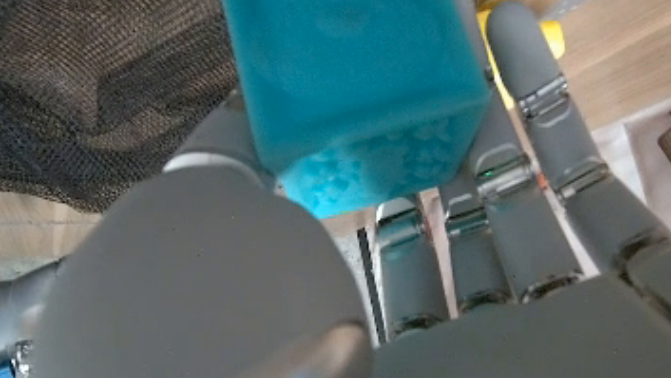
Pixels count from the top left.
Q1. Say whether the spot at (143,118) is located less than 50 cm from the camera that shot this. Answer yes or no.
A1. yes

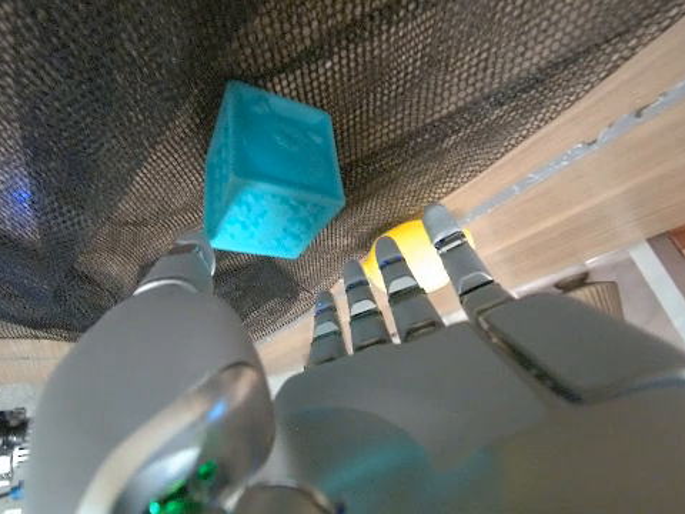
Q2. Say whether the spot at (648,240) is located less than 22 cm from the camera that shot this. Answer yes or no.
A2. no

